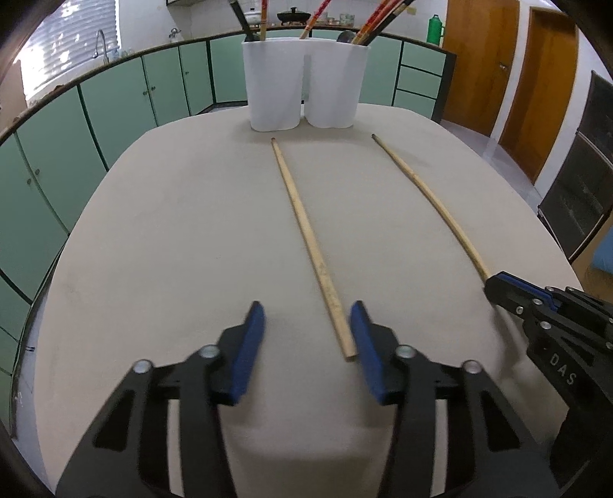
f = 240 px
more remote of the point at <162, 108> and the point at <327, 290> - The point at <162, 108>.
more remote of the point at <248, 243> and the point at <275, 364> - The point at <248, 243>.
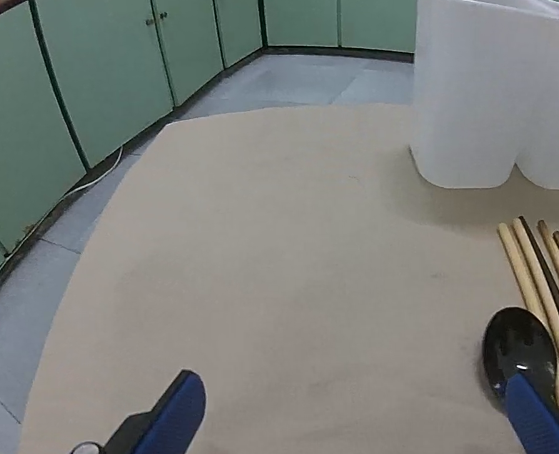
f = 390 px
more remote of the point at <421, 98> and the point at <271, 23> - The point at <271, 23>.
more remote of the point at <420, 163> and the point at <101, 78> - The point at <101, 78>.
